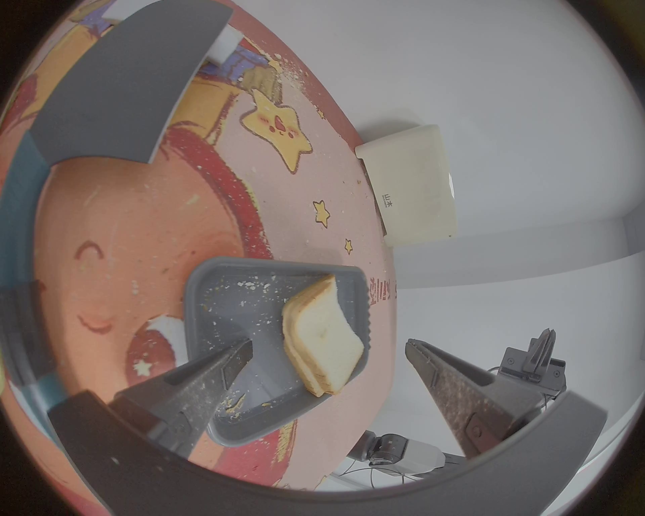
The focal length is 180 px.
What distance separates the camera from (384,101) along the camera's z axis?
302 mm

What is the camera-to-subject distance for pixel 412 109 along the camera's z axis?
31.6 cm

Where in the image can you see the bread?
(323,336)
